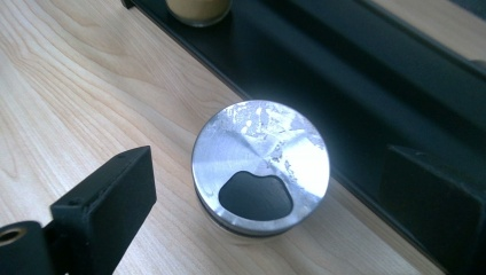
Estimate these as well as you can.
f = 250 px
- Determine whether the shiny metal lid at (260, 159) is wider than 0.04 m.
- Yes.
- depth of the shiny metal lid at (260, 159)
In metres, please. No need to be exact.
- Roughly 0.12 m from the viewpoint.
